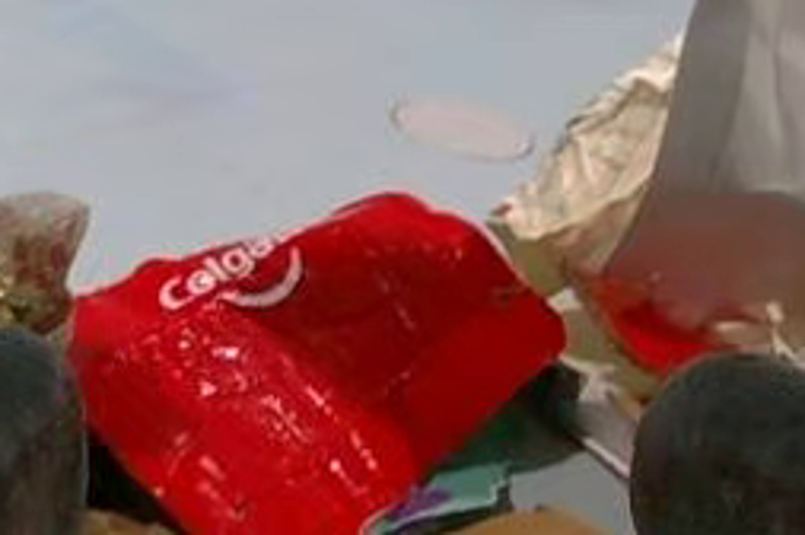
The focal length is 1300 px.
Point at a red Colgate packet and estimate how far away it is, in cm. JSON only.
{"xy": [272, 380], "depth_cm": 24.0}
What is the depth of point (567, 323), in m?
0.277
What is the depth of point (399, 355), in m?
0.261
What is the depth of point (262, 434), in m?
0.228
